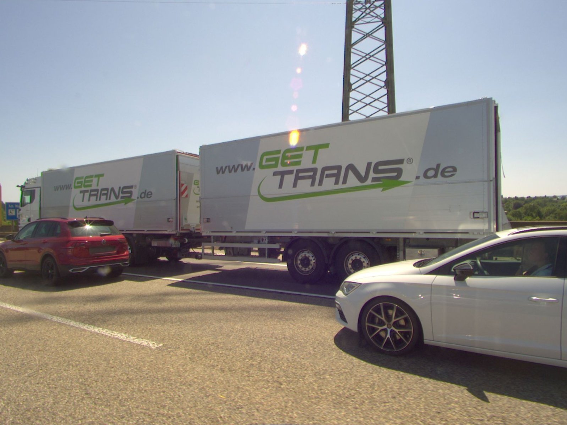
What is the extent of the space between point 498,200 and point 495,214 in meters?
0.29

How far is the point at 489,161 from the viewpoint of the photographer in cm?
645

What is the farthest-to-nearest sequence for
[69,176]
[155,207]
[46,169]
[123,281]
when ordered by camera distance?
1. [46,169]
2. [69,176]
3. [155,207]
4. [123,281]

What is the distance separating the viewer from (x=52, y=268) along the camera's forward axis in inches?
327

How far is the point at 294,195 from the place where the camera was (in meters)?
8.51

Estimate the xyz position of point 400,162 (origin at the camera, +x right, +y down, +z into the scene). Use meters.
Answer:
(2.43, -0.99, 7.24)

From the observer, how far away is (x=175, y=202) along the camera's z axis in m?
10.6

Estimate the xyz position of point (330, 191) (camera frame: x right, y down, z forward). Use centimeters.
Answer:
(109, -47, 803)

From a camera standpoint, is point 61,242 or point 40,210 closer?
point 61,242

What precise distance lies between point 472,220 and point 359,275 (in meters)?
3.37

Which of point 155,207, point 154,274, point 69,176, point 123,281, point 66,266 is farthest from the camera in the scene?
point 69,176

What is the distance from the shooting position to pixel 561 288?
316cm

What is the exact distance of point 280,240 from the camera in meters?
9.29

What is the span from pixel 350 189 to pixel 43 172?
44.9 ft

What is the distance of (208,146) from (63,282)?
16.2ft

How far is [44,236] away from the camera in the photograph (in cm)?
862

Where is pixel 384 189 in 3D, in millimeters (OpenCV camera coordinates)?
(2140, -464, 7404)

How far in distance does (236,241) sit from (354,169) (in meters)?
4.18

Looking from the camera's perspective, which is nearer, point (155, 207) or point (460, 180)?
point (460, 180)

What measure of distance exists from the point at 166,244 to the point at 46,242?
3292mm

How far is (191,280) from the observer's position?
9002 millimetres

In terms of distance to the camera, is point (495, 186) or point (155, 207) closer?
point (495, 186)

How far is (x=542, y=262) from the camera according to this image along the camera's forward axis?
3567 millimetres
